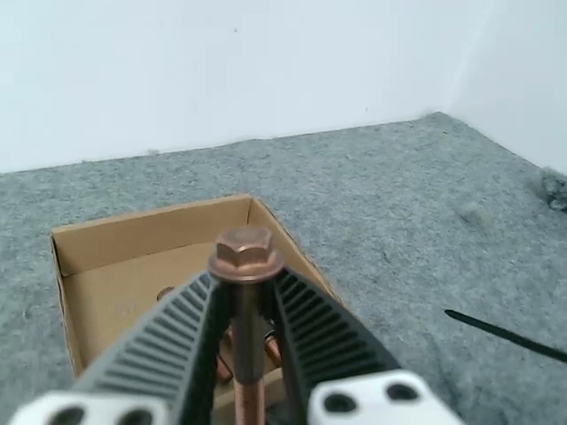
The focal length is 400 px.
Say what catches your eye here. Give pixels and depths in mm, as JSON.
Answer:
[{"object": "bolt", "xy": [246, 256], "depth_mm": 110}]

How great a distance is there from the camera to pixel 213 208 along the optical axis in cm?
32.4

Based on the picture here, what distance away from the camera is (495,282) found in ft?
1.227

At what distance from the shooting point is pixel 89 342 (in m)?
0.250

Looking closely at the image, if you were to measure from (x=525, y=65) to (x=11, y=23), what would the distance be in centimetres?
62.9

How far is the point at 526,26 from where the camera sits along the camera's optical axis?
565 millimetres

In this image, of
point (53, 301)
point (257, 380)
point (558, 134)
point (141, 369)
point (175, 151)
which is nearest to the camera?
point (141, 369)

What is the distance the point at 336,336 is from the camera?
8.9 centimetres

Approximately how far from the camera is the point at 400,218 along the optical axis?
430 mm

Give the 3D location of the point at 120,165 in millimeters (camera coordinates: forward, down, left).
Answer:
(413, -52, 168)

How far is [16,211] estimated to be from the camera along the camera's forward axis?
33.3cm

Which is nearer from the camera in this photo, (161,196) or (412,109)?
(161,196)

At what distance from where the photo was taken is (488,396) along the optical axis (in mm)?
274

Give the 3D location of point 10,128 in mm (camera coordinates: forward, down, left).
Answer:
(352, -76, 240)

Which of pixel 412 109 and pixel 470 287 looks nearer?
pixel 470 287

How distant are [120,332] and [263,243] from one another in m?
0.191

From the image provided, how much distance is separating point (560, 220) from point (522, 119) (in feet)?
0.626

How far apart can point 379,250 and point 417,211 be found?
0.096 metres
